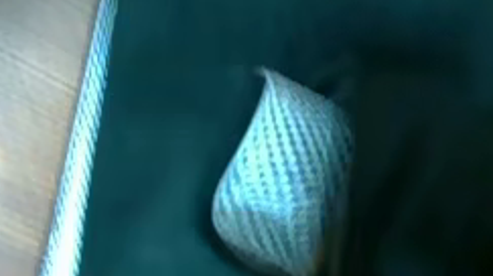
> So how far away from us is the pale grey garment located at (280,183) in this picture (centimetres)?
Somewhere near 18.6 cm.
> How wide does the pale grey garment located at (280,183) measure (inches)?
Looks like 1.3 in.
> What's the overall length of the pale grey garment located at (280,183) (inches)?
I'd guess 2.1 in.
